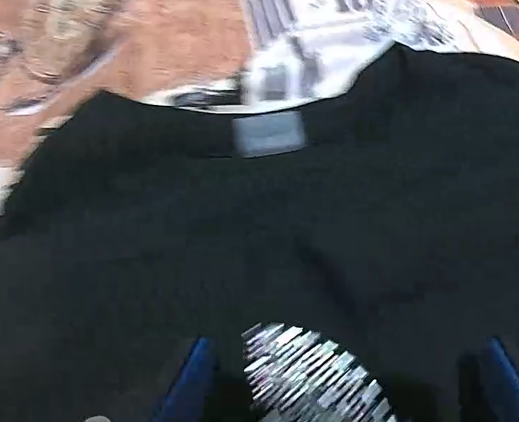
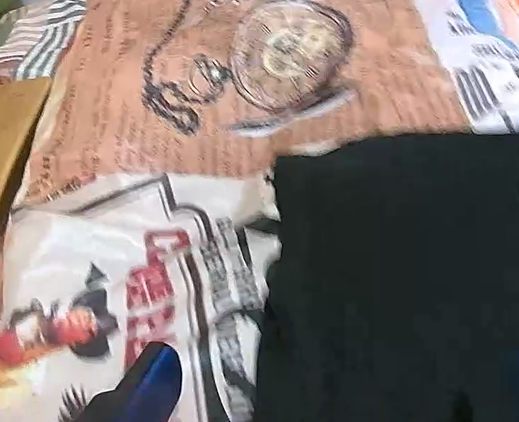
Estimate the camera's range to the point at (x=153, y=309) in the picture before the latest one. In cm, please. Looks like 14.4 cm.
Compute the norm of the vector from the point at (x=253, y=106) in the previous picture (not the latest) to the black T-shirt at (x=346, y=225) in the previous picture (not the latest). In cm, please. Just about 9.0 cm.
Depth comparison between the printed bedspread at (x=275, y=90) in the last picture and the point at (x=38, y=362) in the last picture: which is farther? The printed bedspread at (x=275, y=90) in the last picture is farther.
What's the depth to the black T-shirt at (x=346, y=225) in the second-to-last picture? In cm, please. I'd estimate 15.7 cm.
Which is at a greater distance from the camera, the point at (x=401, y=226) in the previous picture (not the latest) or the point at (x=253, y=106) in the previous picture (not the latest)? Looks like the point at (x=253, y=106) in the previous picture (not the latest).
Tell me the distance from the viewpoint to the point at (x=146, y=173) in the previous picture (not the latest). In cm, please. Close to 19.0 cm.
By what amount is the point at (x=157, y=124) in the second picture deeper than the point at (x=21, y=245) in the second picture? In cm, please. My estimate is 7.4 cm.
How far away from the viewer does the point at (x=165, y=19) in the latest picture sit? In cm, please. About 44.7 cm.
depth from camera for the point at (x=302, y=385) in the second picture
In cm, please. Approximately 19.5 cm.
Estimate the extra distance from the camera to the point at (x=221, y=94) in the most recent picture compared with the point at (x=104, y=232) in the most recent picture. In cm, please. Around 9.0 cm, I think.
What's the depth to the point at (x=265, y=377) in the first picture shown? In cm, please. Around 12.5 cm.
